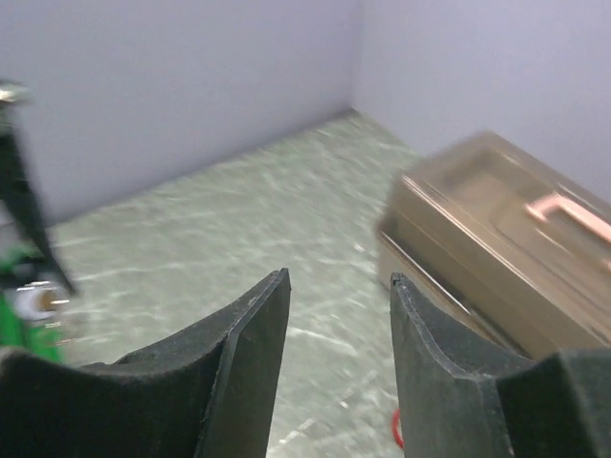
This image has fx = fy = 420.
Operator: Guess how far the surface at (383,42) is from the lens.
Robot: Close to 83.7 cm.
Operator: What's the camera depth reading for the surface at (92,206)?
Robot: It's about 79.0 cm away.
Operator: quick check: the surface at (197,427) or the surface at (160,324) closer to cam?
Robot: Pretty sure it's the surface at (197,427).
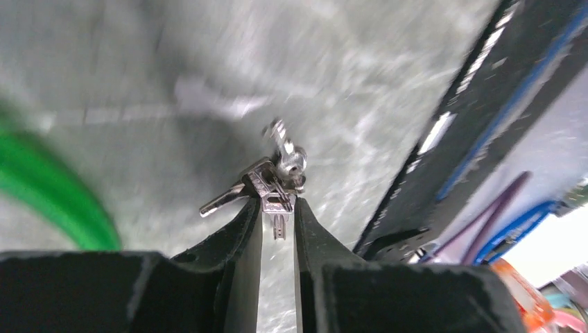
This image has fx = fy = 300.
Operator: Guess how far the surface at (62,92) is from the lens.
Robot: Close to 7.9 cm.
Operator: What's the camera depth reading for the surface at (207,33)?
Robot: It's about 8.5 cm away.
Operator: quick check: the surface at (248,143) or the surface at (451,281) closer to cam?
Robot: Pretty sure it's the surface at (451,281).
